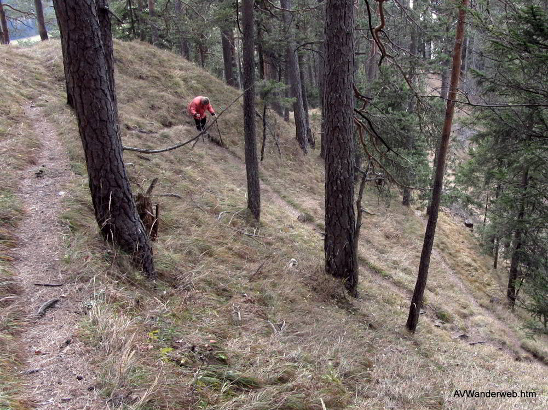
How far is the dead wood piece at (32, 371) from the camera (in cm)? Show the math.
Edge pixels: (21, 374), (41, 369)
True span ≈ 15.5 cm
Span in the image = sqrt((41 - 21)^2 + (374 - 369)^2) = 21 px
Focal length ≈ 370 px
Distance = focal length * true span / span in the image = 370 * 15.5 / 21 = 273.1 cm
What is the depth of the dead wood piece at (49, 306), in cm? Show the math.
Edge pixels: (36, 316), (57, 297)
True span ≈ 27.6 cm
Span in the image = sqrt((57 - 36)^2 + (316 - 297)^2) = 28 px
Distance = focal length * true span / span in the image = 370 * 27.6 / 28 = 364.7 cm
